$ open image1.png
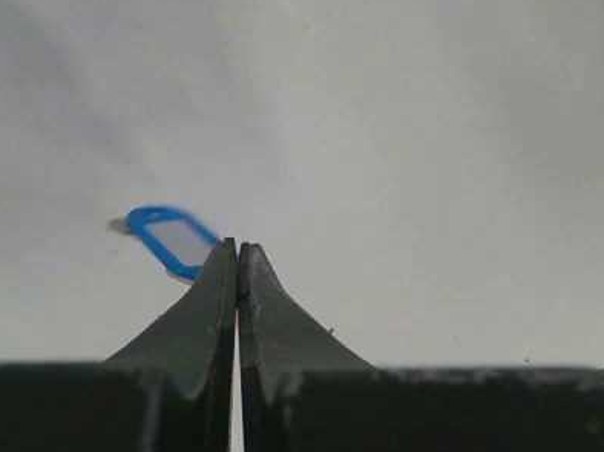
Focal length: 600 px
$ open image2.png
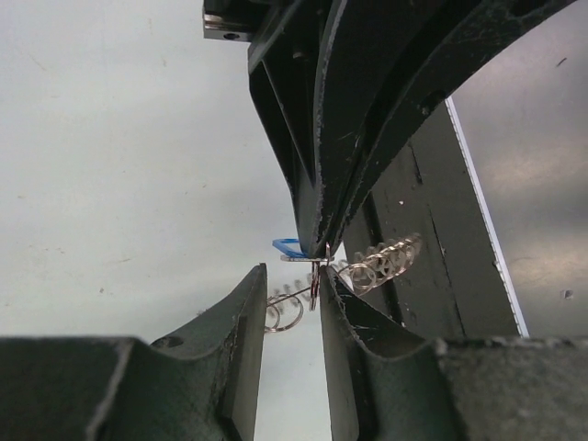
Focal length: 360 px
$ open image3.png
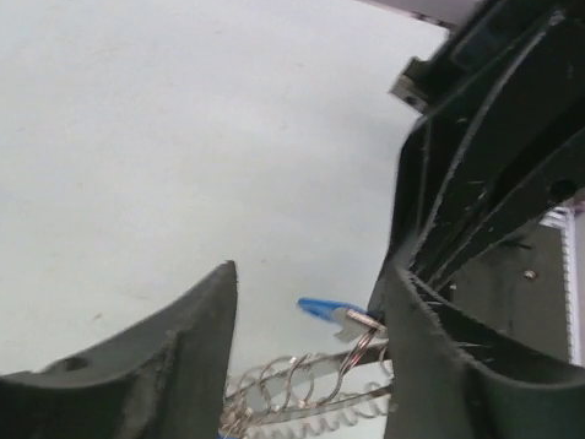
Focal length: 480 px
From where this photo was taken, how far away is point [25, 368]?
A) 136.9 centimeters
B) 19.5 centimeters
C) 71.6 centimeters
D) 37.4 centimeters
D)

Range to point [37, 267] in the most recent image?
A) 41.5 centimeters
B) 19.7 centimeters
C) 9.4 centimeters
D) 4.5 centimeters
A)

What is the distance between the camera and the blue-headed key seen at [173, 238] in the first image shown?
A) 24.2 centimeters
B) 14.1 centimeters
A)

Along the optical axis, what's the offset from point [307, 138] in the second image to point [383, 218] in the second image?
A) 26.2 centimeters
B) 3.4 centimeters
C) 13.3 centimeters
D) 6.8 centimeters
A)

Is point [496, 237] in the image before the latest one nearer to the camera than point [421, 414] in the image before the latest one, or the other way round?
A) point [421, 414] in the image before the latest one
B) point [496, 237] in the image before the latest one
A)

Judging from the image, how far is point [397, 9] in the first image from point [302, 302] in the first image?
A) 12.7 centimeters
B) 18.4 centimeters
A)

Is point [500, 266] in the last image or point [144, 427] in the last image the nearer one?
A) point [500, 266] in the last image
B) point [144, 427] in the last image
B)

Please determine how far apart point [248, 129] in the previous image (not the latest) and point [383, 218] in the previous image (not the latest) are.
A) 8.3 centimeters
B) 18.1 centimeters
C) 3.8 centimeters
B)

